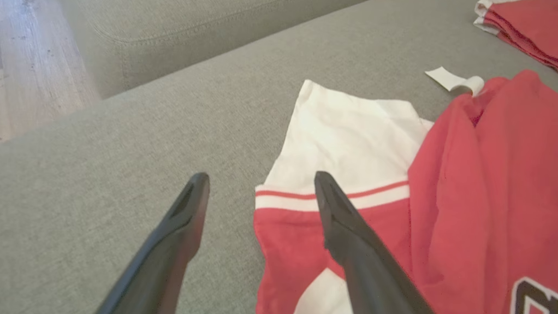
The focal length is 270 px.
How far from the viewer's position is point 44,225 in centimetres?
16.7

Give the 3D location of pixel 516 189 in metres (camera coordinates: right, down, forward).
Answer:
(0.151, 0.021, 0.175)

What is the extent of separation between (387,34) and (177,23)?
28.4 cm

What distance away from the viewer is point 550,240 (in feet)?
0.517

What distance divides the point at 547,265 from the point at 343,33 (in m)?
0.281

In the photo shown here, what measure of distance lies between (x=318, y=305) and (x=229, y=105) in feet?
0.566

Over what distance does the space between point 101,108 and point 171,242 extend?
233mm

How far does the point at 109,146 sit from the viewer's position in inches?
8.29

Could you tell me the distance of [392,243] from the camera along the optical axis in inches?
6.37

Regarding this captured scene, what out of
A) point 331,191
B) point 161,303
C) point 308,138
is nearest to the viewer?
point 161,303

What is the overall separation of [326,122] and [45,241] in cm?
21.9

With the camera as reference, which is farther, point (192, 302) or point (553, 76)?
point (553, 76)

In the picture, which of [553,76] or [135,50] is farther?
[135,50]

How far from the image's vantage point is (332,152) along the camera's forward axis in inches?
8.04

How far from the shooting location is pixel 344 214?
0.082 metres

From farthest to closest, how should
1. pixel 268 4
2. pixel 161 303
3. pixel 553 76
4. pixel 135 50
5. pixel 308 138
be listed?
pixel 268 4, pixel 135 50, pixel 553 76, pixel 308 138, pixel 161 303

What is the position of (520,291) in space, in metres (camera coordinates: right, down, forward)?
(0.129, 0.072, 0.144)

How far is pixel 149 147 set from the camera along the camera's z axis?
21.0 cm

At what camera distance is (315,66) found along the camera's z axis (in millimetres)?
277

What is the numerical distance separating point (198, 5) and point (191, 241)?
0.412m

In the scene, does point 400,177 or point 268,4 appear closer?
point 400,177

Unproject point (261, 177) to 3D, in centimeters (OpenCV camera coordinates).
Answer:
(-1.3, 1.5, 19.6)

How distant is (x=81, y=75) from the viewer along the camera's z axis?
78.1 cm
